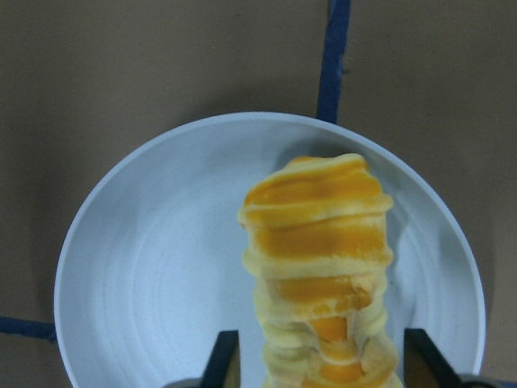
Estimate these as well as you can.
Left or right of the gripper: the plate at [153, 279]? left
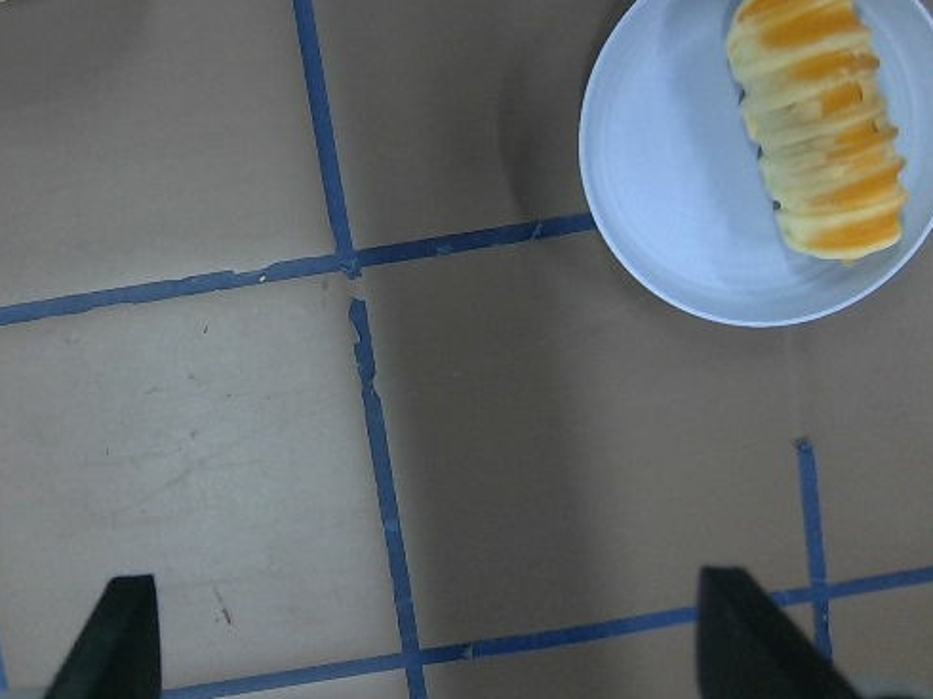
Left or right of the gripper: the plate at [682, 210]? right
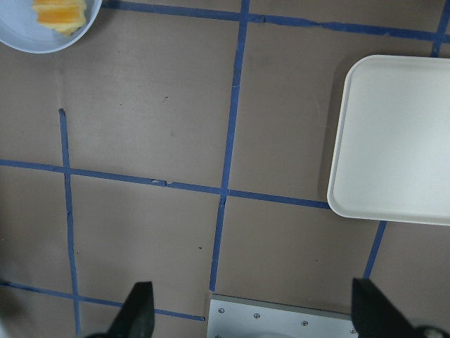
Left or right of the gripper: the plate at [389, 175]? right
